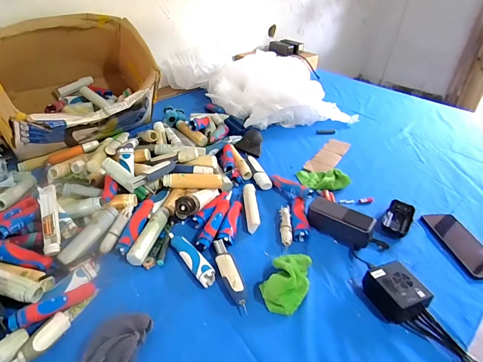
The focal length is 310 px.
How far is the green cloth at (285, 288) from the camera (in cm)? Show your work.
Endpoints: (285, 254), (285, 316)
True size ≈ 11.3 cm
Apparent size = 316 − 254 = 62 px
Distance = focal length × true size ÷ apparent size = 310 × 11.3 ÷ 62 = 56.5 cm
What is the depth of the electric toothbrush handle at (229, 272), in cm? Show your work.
Endpoints: (215, 240), (246, 313)
True size ≈ 15.1 cm
Apparent size = √((246 − 215)² + (313 − 240)²) = 79 px
Distance = focal length × true size ÷ apparent size = 310 × 15.1 ÷ 79 = 59.3 cm
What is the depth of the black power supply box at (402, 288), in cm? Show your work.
Endpoints: (370, 268), (415, 317)
True size ≈ 11.6 cm
Apparent size = √((415 − 370)² + (317 − 268)²) = 67 px
Distance = focal length × true size ÷ apparent size = 310 × 11.6 ÷ 67 = 53.7 cm
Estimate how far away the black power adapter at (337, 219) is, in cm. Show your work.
Endpoints: (307, 210), (371, 236)
True size ≈ 15.0 cm
Apparent size = √((371 − 307)² + (236 − 210)²) = 69 px
Distance = focal length × true size ÷ apparent size = 310 × 15.0 ÷ 69 = 67.4 cm
